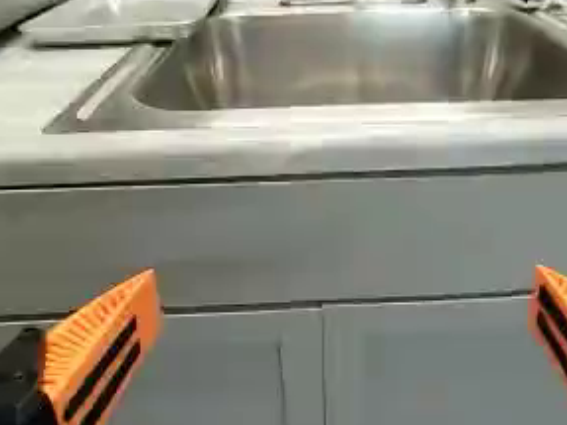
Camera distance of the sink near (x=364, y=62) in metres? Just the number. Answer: 0.812
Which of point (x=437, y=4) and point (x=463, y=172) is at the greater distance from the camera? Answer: point (x=437, y=4)
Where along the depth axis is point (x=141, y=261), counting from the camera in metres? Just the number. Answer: 0.487
